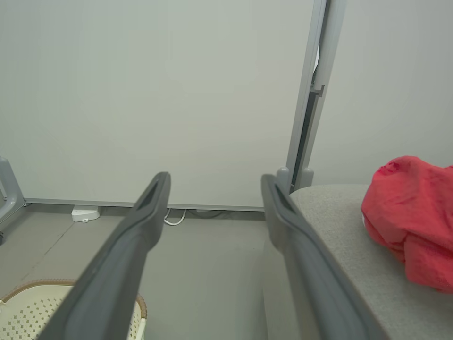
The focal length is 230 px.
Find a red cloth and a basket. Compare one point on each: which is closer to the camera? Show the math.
Red cloth: pixel (442, 211), depth ~ 20.0 cm
Basket: pixel (27, 306), depth ~ 45.7 cm
Depths: 20.0 < 45.7
Closer: red cloth
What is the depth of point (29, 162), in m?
0.776
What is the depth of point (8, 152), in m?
0.762
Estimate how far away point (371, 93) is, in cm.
64.1
